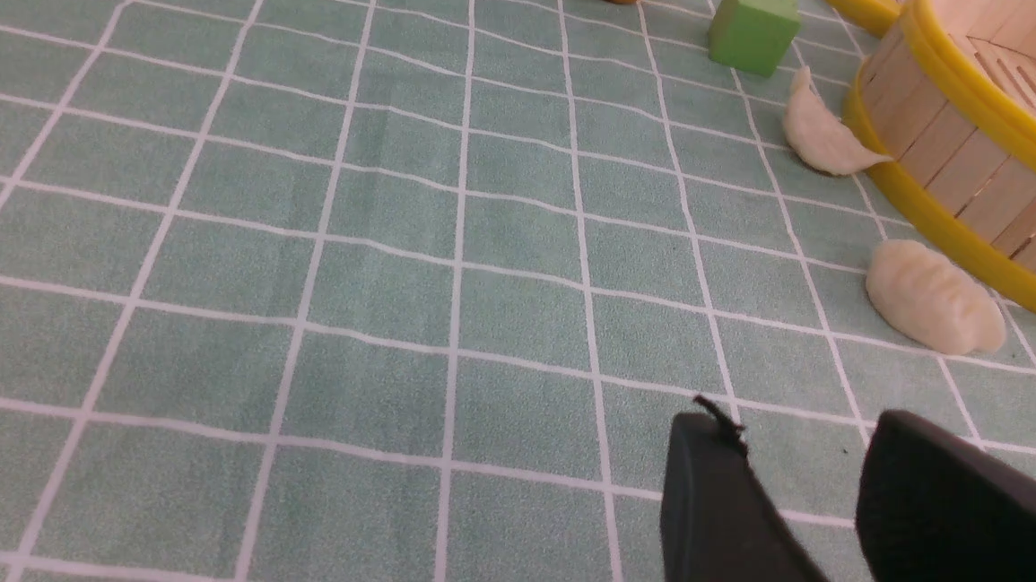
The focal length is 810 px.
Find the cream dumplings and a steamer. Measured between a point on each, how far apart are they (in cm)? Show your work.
Cream dumplings: pixel (823, 134), depth: about 39.0 cm
Steamer: pixel (955, 160), depth: about 36.0 cm
Gap across the image: about 4.9 cm
Depth gap = 39.0 - 36.0 = 3.0 cm
Straight-line distance = sqrt(gap across the image^2 + depth gap^2) = sqrt(4.9^2 + 3.0^2) = 5.7 cm
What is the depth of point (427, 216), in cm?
29.4
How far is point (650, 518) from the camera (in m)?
0.231
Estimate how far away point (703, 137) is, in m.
0.389
